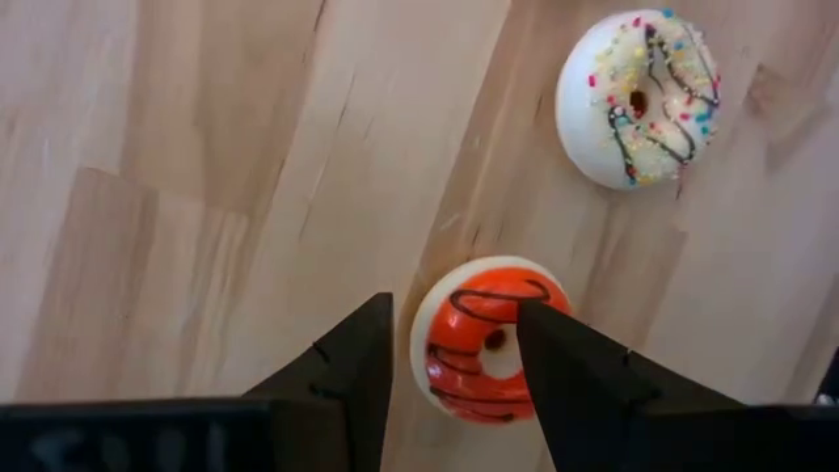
What's the approach-axis offset to the small white sprinkled donut seen at 639,97 from the fingertips? (Unit: centimeters) Roughly is fine.
In the gripper's forward direction, the gap from the tips to the small white sprinkled donut seen at 639,97 measures 4 cm.
With respect to the gripper, is the small white sprinkled donut seen at 639,97 located on the left or on the right?
The small white sprinkled donut seen at 639,97 is positioned to the gripper's right.
Up-down offset from the TCP line to the small white sprinkled donut seen at 639,97, per the wrist camera? (Unit: centimeters) Roughly is fine.
To line the gripper up with the small white sprinkled donut seen at 639,97 in its own frame, it must move 5 cm up.
